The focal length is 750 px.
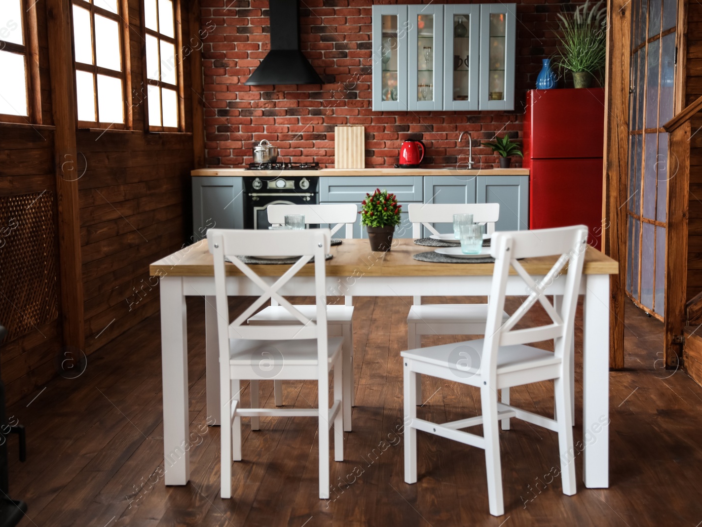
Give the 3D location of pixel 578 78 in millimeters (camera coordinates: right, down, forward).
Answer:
(1729, -1403, 5638)

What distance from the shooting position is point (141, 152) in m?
4.92

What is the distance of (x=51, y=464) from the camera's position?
8.44 feet

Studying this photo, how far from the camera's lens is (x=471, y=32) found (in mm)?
5826

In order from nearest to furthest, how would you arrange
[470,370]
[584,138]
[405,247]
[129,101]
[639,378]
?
[470,370] < [405,247] < [639,378] < [129,101] < [584,138]

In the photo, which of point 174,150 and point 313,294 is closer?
point 313,294

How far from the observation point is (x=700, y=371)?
3334mm

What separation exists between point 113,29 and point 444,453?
3.33 metres

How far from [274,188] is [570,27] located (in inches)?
108

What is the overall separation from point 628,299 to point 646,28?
181cm

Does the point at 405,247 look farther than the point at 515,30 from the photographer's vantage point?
No

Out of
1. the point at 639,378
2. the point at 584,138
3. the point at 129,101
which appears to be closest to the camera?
the point at 639,378

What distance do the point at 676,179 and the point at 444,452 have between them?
183 cm

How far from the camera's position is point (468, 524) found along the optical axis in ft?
6.89

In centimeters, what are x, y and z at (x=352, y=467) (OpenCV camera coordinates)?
(1, 69, 251)

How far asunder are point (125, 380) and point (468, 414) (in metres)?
1.64

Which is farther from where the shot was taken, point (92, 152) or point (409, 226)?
point (409, 226)

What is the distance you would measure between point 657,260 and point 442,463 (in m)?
2.53

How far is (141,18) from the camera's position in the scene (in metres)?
4.92

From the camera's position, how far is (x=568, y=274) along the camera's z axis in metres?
2.21

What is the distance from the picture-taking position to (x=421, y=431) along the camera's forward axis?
2.89 metres

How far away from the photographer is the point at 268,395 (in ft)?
10.9

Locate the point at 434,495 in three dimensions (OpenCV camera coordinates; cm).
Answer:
(26, 71, 228)
